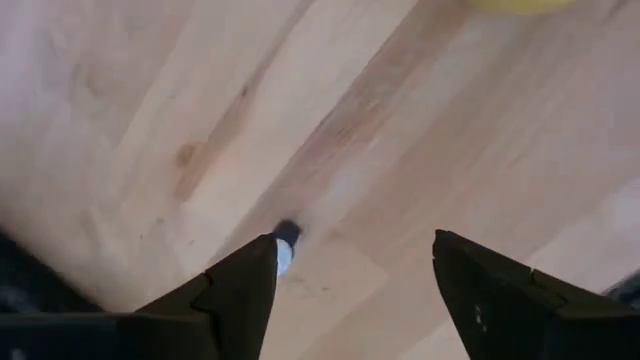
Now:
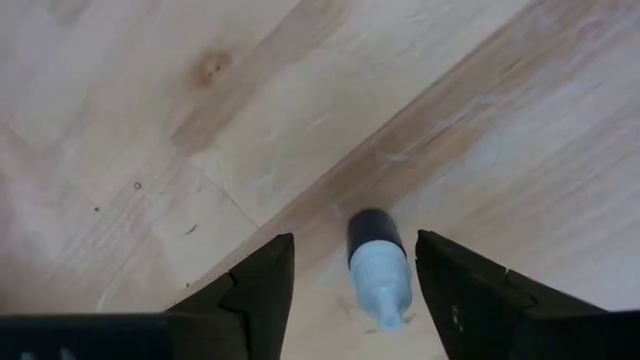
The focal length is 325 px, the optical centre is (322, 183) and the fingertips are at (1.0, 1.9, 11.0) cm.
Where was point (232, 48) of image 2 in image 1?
[195, 143]
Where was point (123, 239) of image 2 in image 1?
[157, 252]
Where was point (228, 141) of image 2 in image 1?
[201, 192]
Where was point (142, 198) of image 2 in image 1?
[163, 228]
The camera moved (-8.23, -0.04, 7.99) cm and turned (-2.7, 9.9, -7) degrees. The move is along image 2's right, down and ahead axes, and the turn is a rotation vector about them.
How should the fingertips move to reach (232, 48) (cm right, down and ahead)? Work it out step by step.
Match in image 1: (195, 143)
Lens distortion: small
Without the rotation = (195, 143) rotated by (2.7, -9.9, 7) degrees = (131, 103)
Shift in x = 131 - 232 = -101 px
Pixels from centre = 131 - 322 = -191 px
Depth = (focal length · move right - pixels from centre · move ahead) / shift = (325 · (-8.23) - (-191) · 7.99) / (-101) = (-2674.75 - (-1526.09)) / (-101) = -1148.66 / (-101) = 11.4 cm
Right of the camera = (x - centre x) · depth / focal length = (232 - 322) · 11.4 / 325 = -3.2 cm
Down from the camera = (y - centre y) · depth / focal length = (48 - 183) · 11.4 / 325 = -4.7 cm
Offset = (right, down, depth) - fingertips = (-3.2, -4.7, 11.4) - (1.0, 1.9, 11.0) = (-4.2, -6.6, 0.4) cm
Is that point where the fingertips would close? no
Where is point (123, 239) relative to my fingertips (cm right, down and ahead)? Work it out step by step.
Match in image 1: (157, 252)
Lens distortion: small
Without the rotation = (157, 252) rotated by (2.7, -9.9, 7) degrees = (73, 217)
Shift in x = 73 - 123 = -50 px
Pixels from centre = 73 - 322 = -249 px
Depth = (focal length · move right - pixels from centre · move ahead) / shift = (325 · (-8.23) - (-249) · 7.99) / (-50) = (-2674.75 - (-1989.51)) / (-50) = -685.24 / (-50) = 13.7 cm
Right of the camera = (x - centre x) · depth / focal length = (123 - 322) · 13.7 / 325 = -8.4 cm
Down from the camera = (y - centre y) · depth / focal length = (239 - 183) · 13.7 / 325 = 2.4 cm
Offset = (right, down, depth) - fingertips = (-8.4, 2.4, 13.7) - (1.0, 1.9, 11.0) = (-9.4, 0.5, 2.7) cm
Is that point where the fingertips would close? no
